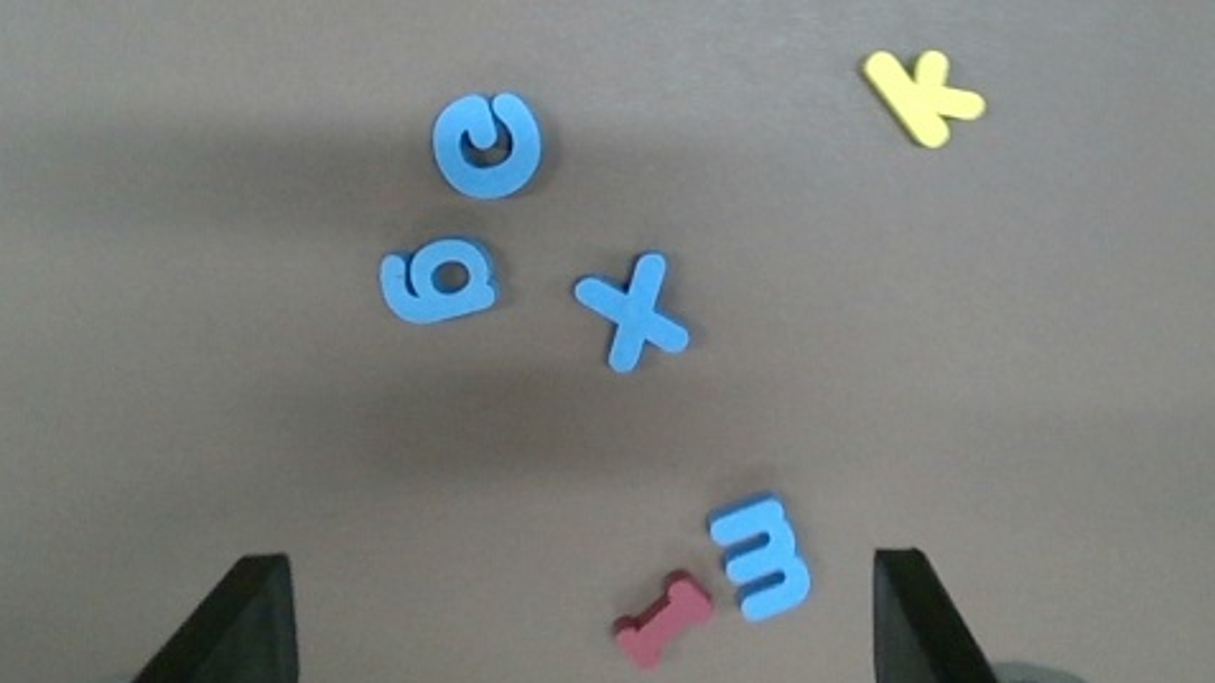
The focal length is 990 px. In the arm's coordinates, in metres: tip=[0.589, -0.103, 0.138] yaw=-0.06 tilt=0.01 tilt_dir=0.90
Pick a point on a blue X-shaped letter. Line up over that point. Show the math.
Blue X-shaped letter: at (630, 307)
Spot straight below the gripper: (606, 356)
Error right in the picture ≈ 0.007 m
Error up in the picture ≈ 0.015 m
Picture right, in the arm's axes = (cos(yaw), sin(yaw)) = (cos(-0.06), sin(-0.06)) = (0.998, -0.060)
Picture up, in the arm's axes = (-sin(yaw), cos(yaw)) = (0.060, 0.998)
Move = error right × picture right + error up × picture up = 0.007 × (0.998, -0.060) + 0.015 × (0.060, 0.998) = (0.008, 0.015) m
Goal = tip + move = (0.589, -0.103) + (0.008, 0.015) = (0.597, -0.088) m
Length of the move = √(0.008² + 0.015²) = 0.017 m
Lined up before the move (within 0.02 m)? 0.017 < 0.02, so yes
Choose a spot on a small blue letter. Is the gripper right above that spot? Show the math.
Small blue letter: at (477, 126)
Spot straight below the gripper: (606, 356)
Error right in the picture ≈ -0.036 m
Error up in the picture ≈ 0.070 m
Picture right, in the arm's axes = (cos(yaw), sin(yaw)) = (cos(-0.06), sin(-0.06)) = (0.998, -0.060)
Picture up, in the arm's axes = (-sin(yaw), cos(yaw)) = (0.060, 0.998)
Move = error right × picture right + error up × picture up = -0.036 × (0.998, -0.060) + 0.070 × (0.060, 0.998) = (-0.032, 0.072) m
Goal = tip + move = (0.589, -0.103) + (-0.032, 0.072) = (0.557, -0.031) m
Length of the move = √((-0.032)² + 0.072²) = 0.079 m
Lined up (within 0.02 m)? 0.079 ≥ 0.02, so no
